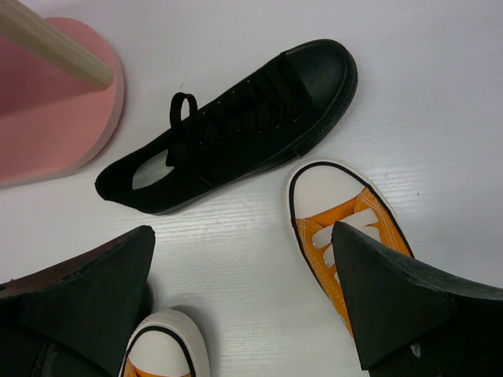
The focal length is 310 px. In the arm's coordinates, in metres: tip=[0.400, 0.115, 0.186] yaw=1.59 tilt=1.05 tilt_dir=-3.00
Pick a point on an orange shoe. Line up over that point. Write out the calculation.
Orange shoe: pixel (327, 194)
Where the gripper would land: (282, 236)
Offset right in the picture ≈ 0.044 m
Offset up in the picture ≈ 0.033 m
Picture right, in the arm's axes = (cos(yaw), sin(yaw)) = (cos(1.59), sin(1.59)) = (-0.019, 1.000)
Picture up, in the arm's axes = (-sin(yaw), cos(yaw)) = (-1.000, -0.019)
Move = offset right * picture right + offset up * picture up = 0.044 * (-0.019, 1.000) + 0.033 * (-1.000, -0.019) = (-0.034, 0.043) m
Goal = tip + move = (0.400, 0.115) + (-0.034, 0.043) = (0.366, 0.158) m
Length of the move = sqrt((-0.034)^2 + 0.043^2) = 0.055 m
Lined up already (within 0.02 m)? 0.055 >= 0.02, so no
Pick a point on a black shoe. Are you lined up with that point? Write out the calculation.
Black shoe: pixel (268, 121)
Where the gripper would land: (282, 236)
Offset right in the picture ≈ -0.002 m
Offset up in the picture ≈ 0.096 m
Picture right, in the arm's axes = (cos(yaw), sin(yaw)) = (cos(1.59), sin(1.59)) = (-0.019, 1.000)
Picture up, in the arm's axes = (-sin(yaw), cos(yaw)) = (-1.000, -0.019)
Move = offset right * picture right + offset up * picture up = -0.002 * (-0.019, 1.000) + 0.096 * (-1.000, -0.019) = (-0.096, -0.004) m
Goal = tip + move = (0.400, 0.115) + (-0.096, -0.004) = (0.304, 0.111) m
Length of the move = sqrt((-0.096)^2 + (-0.004)^2) = 0.096 m
Lined up (within 0.02 m)? 0.096 >= 0.02, so no
